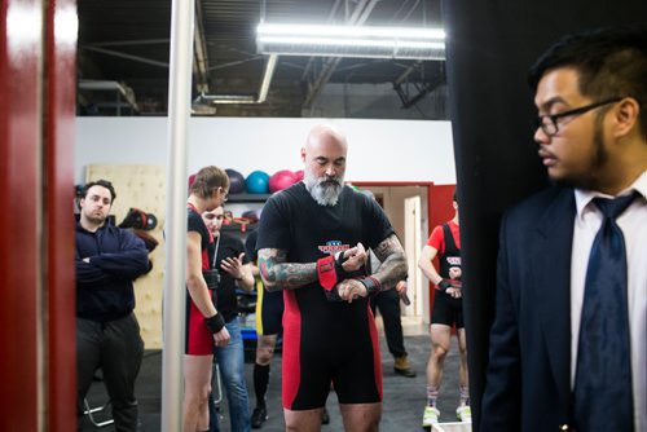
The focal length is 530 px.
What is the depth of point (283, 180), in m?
6.762
